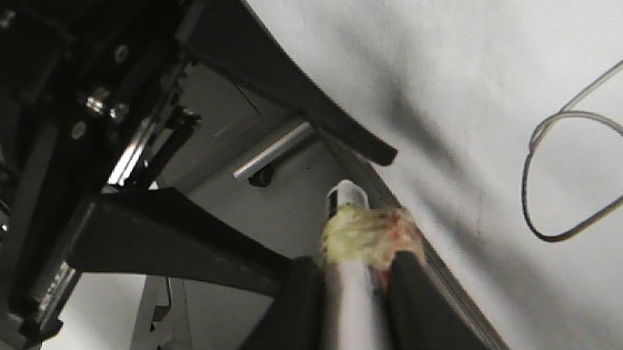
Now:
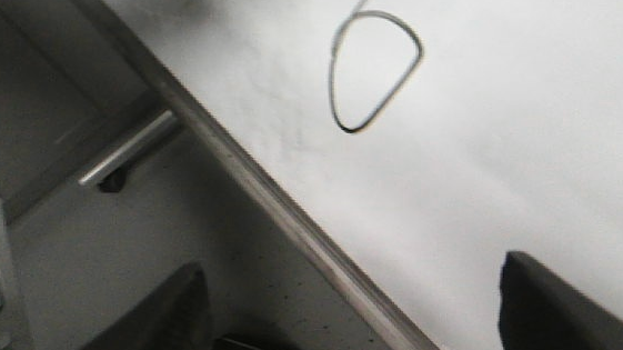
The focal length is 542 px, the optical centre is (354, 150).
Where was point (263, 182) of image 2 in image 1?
[432, 263]
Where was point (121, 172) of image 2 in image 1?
[269, 169]
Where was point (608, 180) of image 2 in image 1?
out of view
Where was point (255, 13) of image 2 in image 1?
[440, 88]
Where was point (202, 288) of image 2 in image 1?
on the gripper
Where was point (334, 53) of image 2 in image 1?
[532, 148]
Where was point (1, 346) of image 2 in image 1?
[165, 348]
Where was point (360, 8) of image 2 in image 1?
[571, 106]
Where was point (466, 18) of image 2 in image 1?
out of view
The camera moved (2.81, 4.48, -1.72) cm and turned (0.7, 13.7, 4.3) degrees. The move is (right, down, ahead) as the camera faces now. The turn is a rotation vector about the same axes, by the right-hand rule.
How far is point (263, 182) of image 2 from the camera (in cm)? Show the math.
Same point in image 1: (432, 263)
Lens distortion: small
Without the rotation = (432, 263) rotated by (-0.7, -13.7, -4.3) degrees = (310, 268)
Parallax in y = 268 - 182 = 86 px
Pixels from centre = 268 - 150 = 118 px
Depth = (focal length * move down - pixels from centre * move ahead) / parallax = (542 * 4.48 - 118 * (-1.72)) / 86 = (2428.16 - (-202.96)) / 86 = 2631.12 / 86 = 30.6 cm
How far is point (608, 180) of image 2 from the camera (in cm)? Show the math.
Same point in image 1: out of view, so can't triangulate
Depth: about 18.4 cm
